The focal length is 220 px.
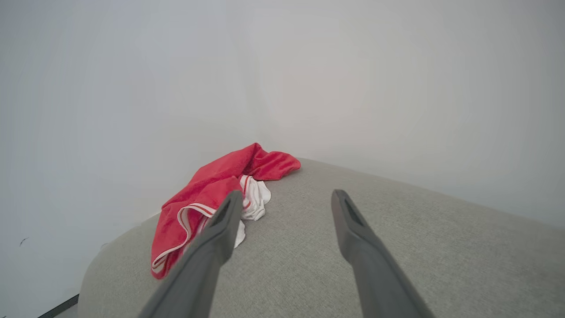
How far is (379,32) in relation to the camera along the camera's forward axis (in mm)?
423

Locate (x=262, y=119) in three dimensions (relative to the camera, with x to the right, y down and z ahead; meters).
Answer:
(-0.073, -0.151, 0.845)

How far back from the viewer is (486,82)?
0.335 metres

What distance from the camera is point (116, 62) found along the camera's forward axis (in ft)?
2.128

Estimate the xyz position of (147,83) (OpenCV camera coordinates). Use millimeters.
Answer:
(-439, -246, 708)

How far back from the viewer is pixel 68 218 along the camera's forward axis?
2.271ft

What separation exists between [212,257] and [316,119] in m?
0.595

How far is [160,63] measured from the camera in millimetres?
712

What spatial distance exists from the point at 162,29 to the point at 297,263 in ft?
2.608

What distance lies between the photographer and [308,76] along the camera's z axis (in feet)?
1.958

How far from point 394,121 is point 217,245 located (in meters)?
0.490

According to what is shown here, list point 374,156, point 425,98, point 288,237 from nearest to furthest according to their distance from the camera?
point 288,237 → point 425,98 → point 374,156

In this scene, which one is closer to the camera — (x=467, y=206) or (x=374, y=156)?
(x=467, y=206)

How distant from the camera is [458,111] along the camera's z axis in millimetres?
379

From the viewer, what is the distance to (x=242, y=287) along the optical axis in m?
0.254

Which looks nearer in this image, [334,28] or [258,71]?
[334,28]

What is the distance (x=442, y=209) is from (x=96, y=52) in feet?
3.011

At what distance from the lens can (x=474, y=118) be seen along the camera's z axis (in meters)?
0.366

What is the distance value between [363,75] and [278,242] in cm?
39.5

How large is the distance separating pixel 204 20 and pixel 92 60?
36.7cm

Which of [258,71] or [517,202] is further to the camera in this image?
[258,71]

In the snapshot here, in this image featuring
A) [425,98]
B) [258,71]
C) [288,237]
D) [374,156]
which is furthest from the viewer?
[258,71]

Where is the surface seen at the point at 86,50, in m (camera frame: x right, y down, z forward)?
(-0.561, -0.310, 0.603)
